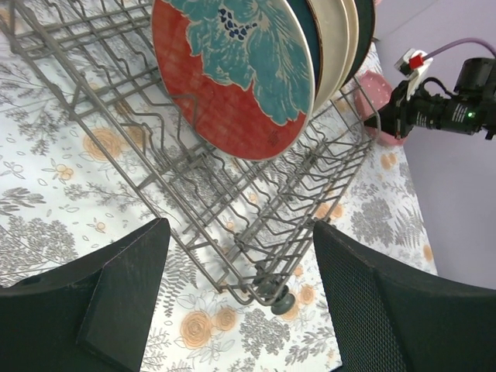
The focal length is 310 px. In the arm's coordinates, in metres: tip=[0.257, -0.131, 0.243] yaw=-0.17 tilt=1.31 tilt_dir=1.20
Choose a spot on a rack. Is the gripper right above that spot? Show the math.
Rack: at (250, 221)
Going straight down, the gripper lands at: (115, 268)
Offset right in the image ≈ 0.172 m
Offset up in the image ≈ 0.077 m
Image right, in the arm's axes = (cos(yaw), sin(yaw)) = (cos(-0.17), sin(-0.17)) = (0.986, -0.169)
Image up, in the arm's axes = (-sin(yaw), cos(yaw)) = (0.169, 0.986)
Move = offset right × image right + offset up × image up = 0.172 × (0.986, -0.169) + 0.077 × (0.169, 0.986) = (0.183, 0.047) m
Target = tip + move = (0.257, -0.131) + (0.183, 0.047) = (0.440, -0.084) m
Distance to move = √(0.183² + 0.047²) = 0.189 m
Lined up (within 0.02 m)? 0.189 ≥ 0.02, so no
